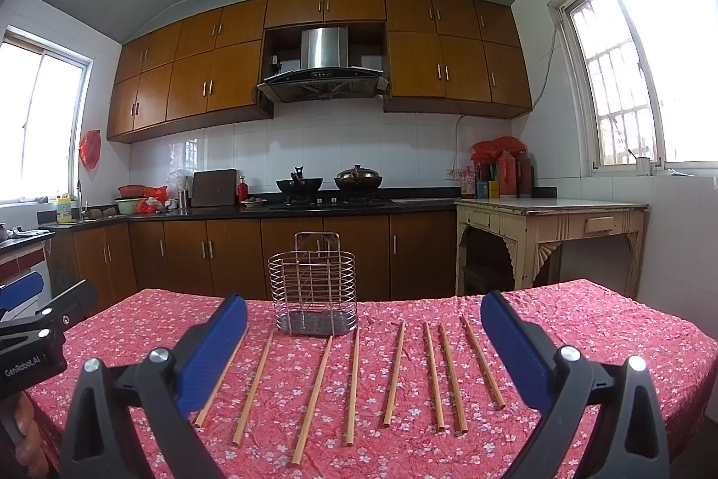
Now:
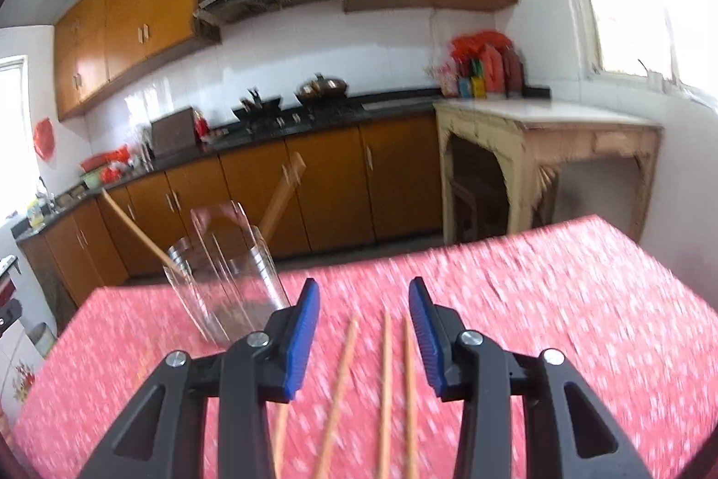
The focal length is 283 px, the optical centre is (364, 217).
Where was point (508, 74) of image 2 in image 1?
[520, 177]
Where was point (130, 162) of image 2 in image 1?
[166, 203]
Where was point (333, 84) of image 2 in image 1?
[369, 175]
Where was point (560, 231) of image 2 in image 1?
[552, 286]
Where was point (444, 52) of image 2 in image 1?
[465, 156]
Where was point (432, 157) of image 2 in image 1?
[448, 248]
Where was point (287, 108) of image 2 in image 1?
[325, 190]
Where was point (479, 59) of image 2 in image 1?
[496, 163]
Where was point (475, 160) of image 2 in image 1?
[486, 253]
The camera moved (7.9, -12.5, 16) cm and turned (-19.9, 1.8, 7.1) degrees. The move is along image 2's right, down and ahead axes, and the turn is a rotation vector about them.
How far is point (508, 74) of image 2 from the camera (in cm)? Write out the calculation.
In image 1: (520, 177)
Lens distortion: too large to triangulate
Depth ≈ 145.8 cm
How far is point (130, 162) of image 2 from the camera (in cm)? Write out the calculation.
In image 1: (166, 203)
Lens distortion: too large to triangulate
Depth ≈ 165.5 cm
